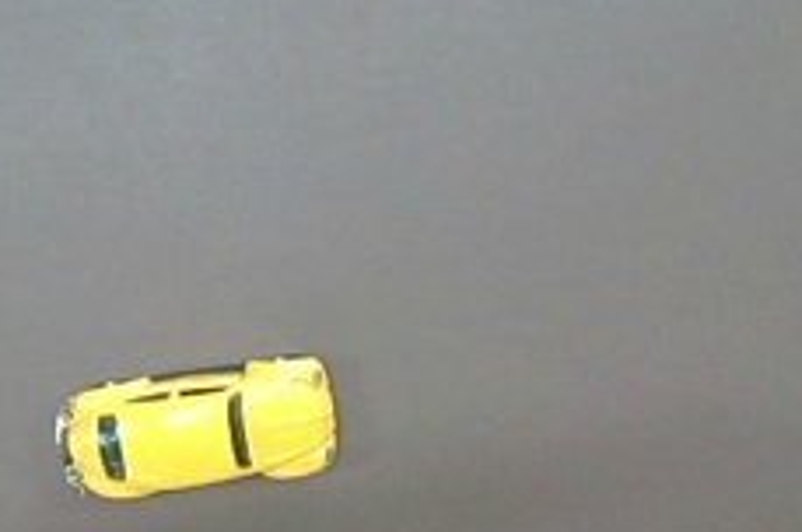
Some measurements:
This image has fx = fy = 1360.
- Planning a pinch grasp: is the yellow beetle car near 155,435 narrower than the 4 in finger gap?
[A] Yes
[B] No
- [A] Yes
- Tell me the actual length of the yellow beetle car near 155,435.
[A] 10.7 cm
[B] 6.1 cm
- [A] 10.7 cm
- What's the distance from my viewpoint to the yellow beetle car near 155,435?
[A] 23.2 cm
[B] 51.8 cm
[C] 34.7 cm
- [B] 51.8 cm
